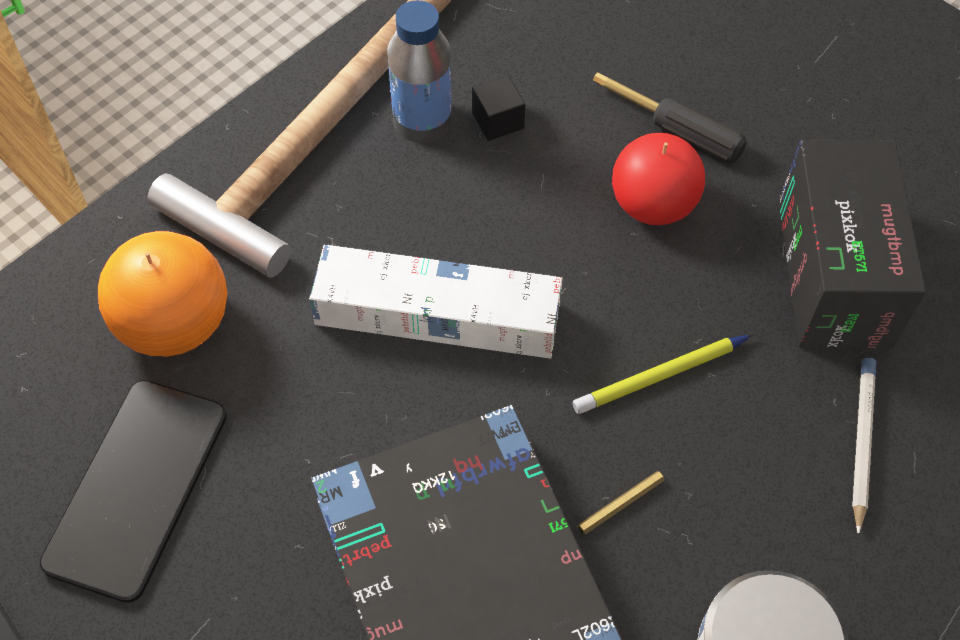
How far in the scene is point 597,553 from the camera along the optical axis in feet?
2.655

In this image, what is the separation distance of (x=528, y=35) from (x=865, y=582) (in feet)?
1.633

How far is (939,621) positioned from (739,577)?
13.2 cm

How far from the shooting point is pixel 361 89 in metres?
0.978

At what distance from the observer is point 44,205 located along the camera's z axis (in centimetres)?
205.5

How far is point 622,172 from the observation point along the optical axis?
903mm

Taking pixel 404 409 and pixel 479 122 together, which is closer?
pixel 404 409

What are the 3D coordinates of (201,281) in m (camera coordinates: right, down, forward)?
(-0.181, -0.025, 0.833)

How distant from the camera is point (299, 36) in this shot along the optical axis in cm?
225.1

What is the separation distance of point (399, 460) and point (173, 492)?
0.487 feet

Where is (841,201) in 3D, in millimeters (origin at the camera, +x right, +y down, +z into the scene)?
(242, -79, 856)

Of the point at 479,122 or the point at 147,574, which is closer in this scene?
the point at 147,574

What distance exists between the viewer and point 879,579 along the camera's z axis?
80.2cm

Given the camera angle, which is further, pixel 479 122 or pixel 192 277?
pixel 479 122

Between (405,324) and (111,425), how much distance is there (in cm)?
20.5

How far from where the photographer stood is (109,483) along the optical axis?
2.699 ft

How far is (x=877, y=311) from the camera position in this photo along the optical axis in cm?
84.2

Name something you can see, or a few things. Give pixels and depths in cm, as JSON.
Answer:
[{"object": "bottle", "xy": [420, 74], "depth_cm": 90.7}, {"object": "phone", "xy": [134, 491], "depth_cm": 82.0}]
